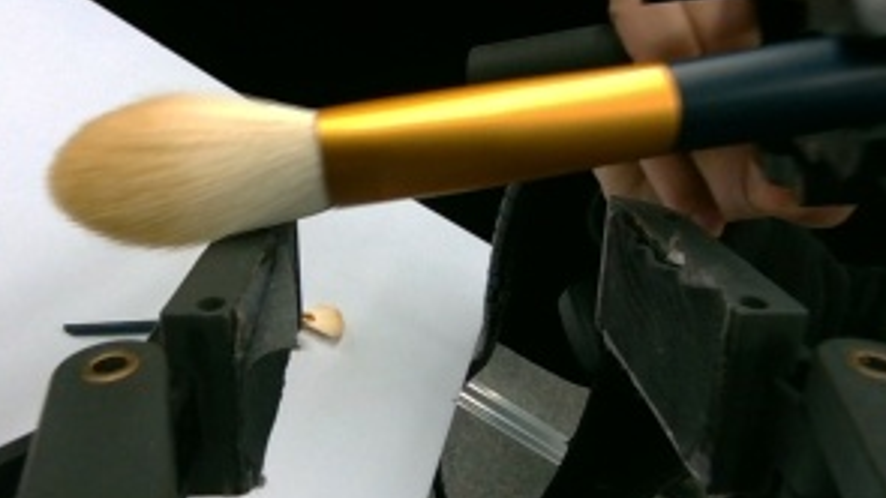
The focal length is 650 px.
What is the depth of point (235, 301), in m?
0.07
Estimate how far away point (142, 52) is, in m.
0.58
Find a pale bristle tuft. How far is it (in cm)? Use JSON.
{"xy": [187, 169], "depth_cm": 8.6}
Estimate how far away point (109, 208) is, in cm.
8.4
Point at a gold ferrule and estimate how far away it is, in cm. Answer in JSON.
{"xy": [485, 133], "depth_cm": 8.7}
